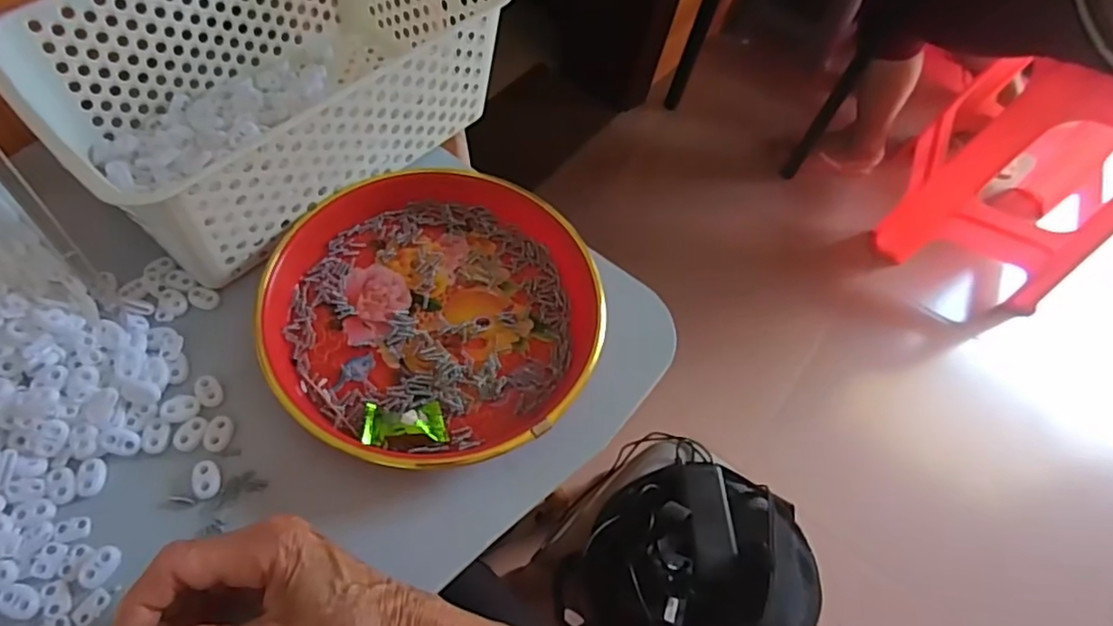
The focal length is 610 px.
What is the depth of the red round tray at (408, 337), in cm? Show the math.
Edges: (255, 317), (605, 317)
Real size ≈ 23.6 cm
Size in pixels = 605 − 255 = 350 px
Depth = focal length × real size ÷ size in pixels = 610 × 23.6 ÷ 350 = 41.1 cm
